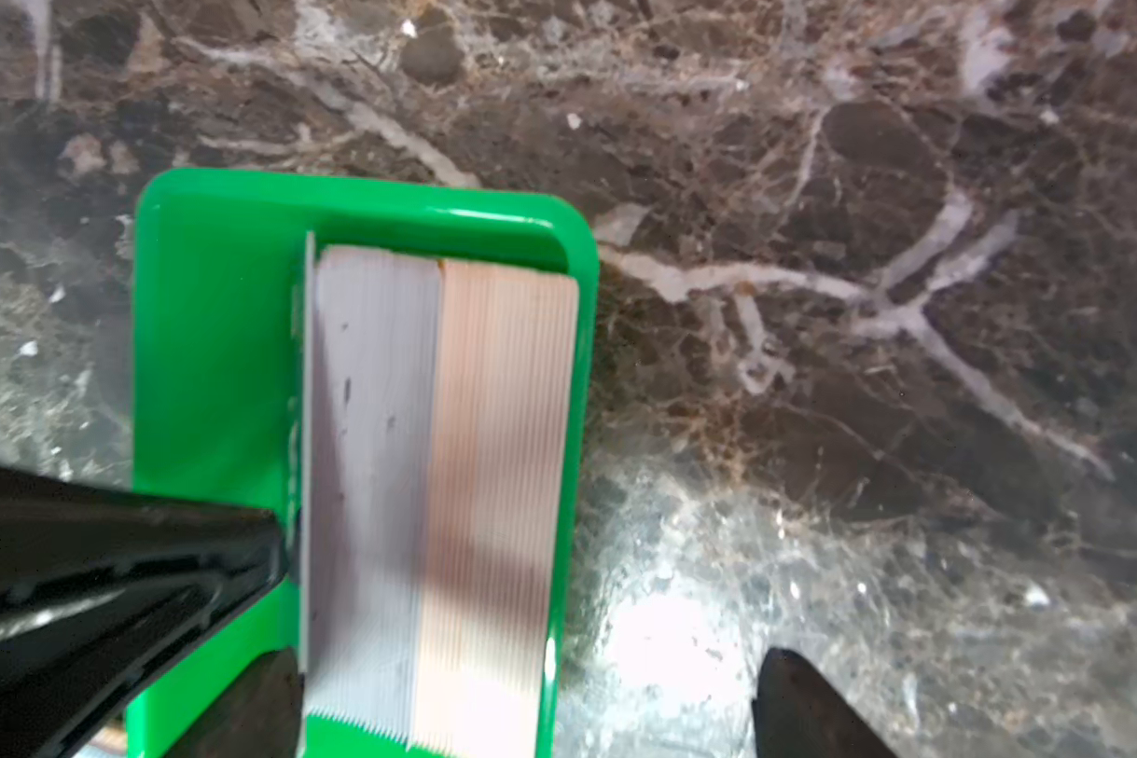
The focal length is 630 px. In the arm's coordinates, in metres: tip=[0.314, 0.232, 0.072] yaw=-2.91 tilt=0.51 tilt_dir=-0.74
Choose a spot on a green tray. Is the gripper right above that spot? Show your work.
Green tray: pixel (205, 368)
Going straight down, the gripper lands at: (539, 638)
Gap right in the picture ≈ -0.081 m
Gap up in the picture ≈ 0.040 m
Picture right, in the arm's axes = (cos(yaw), sin(yaw)) = (cos(-2.91), sin(-2.91)) = (-0.973, -0.230)
Picture up, in the arm's axes = (-sin(yaw), cos(yaw)) = (0.230, -0.973)
Move = gap right × picture right + gap up × picture up = -0.081 × (-0.973, -0.230) + 0.040 × (0.230, -0.973) = (0.088, -0.020) m
Target = tip + move = (0.314, 0.232) + (0.088, -0.020) = (0.402, 0.212) m
Distance to move = √(0.088² + (-0.020)²) = 0.090 m
Lined up (within 0.02 m)? 0.090 ≥ 0.02, so no
